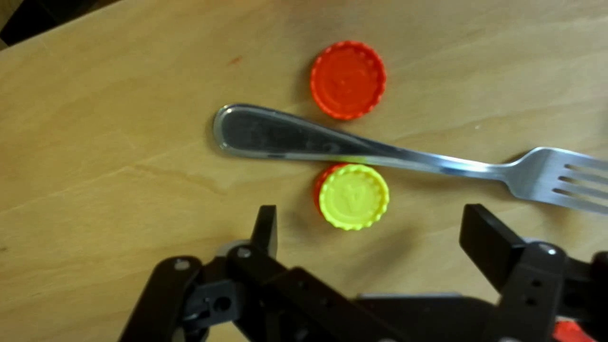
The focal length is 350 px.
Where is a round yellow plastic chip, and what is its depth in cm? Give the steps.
Position in the image: (353, 194)
Opposite edges: (324, 217), (382, 178)
Size in pixels = sqrt((382 - 324)**2 + (217 - 178)**2) = 70 px
Real size ~ 3.2 cm
Depth = focal length * real size / size in pixels = 350 * 3.2 / 70 = 16.0 cm
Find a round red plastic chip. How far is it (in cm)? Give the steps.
Position in the image: (349, 74)
Opposite edges: (320, 107), (375, 52)
Size in pixels = sqrt((375 - 320)**2 + (107 - 52)**2) = 78 px
Real size ~ 3.1 cm
Depth = focal length * real size / size in pixels = 350 * 3.1 / 78 = 13.9 cm
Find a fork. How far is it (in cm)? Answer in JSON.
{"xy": [554, 176], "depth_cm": 16.4}
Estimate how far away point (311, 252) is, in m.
0.183
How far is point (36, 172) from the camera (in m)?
0.163
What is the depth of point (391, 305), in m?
0.093
